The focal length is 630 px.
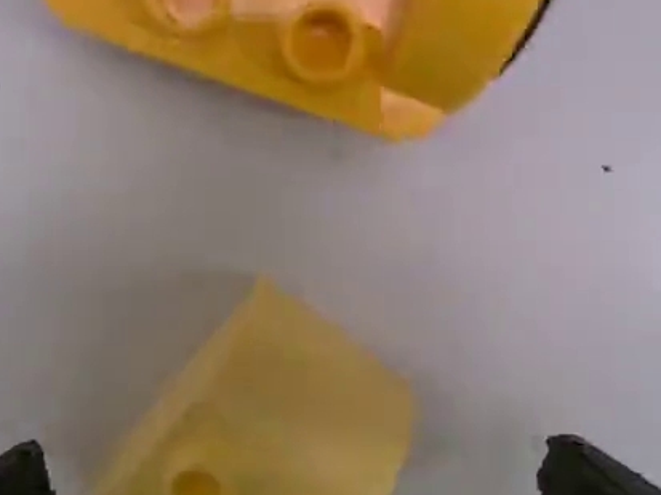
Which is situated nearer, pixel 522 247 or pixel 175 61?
pixel 175 61

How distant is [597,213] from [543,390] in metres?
0.031

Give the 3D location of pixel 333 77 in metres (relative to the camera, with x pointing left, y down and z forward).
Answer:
(0.000, -0.019, 0.071)

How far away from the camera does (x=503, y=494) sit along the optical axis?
11.4 centimetres

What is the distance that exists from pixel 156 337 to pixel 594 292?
73 mm

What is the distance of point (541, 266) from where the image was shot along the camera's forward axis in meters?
0.105

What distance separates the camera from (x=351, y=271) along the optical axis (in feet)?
0.331

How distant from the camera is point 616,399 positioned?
0.112 meters

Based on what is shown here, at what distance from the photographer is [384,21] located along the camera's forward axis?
71mm

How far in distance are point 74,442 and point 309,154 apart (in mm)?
61

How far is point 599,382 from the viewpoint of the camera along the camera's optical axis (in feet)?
0.364

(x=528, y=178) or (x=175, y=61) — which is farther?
(x=528, y=178)

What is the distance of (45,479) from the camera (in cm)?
9.1

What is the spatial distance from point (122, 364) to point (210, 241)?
0.082 ft

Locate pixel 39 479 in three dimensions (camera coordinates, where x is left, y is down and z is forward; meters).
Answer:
(0.042, 0.034, 0.088)

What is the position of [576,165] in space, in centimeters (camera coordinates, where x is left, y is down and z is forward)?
(-3.9, -1.3, 10.2)

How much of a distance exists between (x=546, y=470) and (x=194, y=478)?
53 millimetres

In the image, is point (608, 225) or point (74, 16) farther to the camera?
point (608, 225)

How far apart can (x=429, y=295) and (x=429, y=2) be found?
0.168 feet

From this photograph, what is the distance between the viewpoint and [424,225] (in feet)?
0.330

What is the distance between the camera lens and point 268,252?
0.098m
